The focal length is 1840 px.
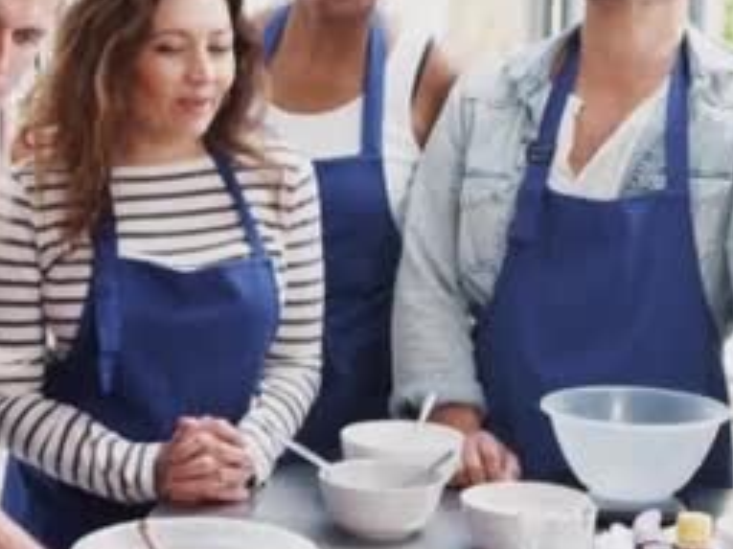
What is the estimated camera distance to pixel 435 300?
7.75ft

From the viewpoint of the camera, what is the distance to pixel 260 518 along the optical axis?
2062mm

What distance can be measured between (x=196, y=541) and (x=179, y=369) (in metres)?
0.38

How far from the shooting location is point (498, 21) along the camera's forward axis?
607cm

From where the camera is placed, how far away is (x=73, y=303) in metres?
2.16

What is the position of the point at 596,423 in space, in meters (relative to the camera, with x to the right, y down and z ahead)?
(0.25, 0.16, 2.03)

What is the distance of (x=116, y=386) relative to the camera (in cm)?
217

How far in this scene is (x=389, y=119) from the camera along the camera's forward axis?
2539mm

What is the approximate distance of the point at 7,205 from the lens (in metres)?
2.19

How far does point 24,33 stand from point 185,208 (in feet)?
1.17

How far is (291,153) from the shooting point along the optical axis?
2325 millimetres

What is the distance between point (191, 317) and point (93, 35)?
0.37 meters

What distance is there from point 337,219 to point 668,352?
489mm

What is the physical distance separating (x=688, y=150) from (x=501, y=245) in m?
0.26

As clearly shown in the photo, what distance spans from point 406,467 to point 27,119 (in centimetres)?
65

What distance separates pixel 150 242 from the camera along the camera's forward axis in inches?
85.7

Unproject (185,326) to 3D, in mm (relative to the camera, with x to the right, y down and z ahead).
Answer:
(-213, 61, 2164)

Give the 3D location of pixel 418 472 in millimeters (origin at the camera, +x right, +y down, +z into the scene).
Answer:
(57, 220, 2041)
